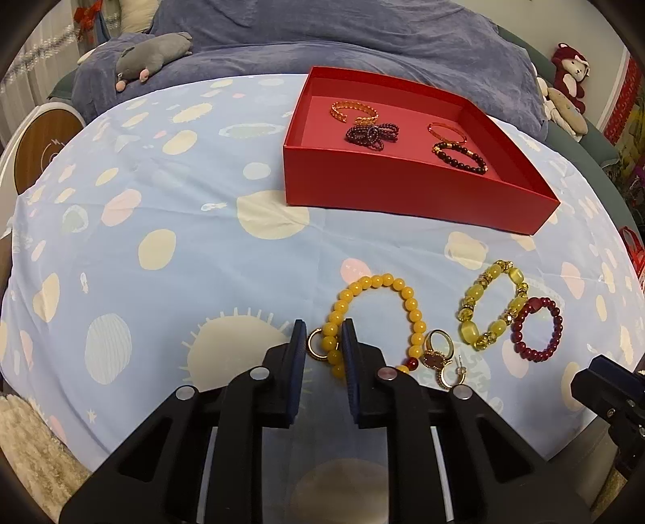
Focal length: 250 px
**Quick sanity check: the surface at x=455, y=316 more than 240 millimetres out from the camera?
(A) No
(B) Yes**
(A)

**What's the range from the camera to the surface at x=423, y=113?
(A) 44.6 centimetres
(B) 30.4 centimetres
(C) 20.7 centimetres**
(B)

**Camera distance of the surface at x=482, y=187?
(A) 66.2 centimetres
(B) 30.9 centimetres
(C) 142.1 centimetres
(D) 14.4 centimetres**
(D)

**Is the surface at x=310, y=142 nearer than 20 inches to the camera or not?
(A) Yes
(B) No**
(A)

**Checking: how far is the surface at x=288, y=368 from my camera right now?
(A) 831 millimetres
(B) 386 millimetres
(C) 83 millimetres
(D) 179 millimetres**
(C)

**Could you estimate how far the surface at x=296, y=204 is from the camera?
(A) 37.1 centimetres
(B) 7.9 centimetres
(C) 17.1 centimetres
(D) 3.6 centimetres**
(C)

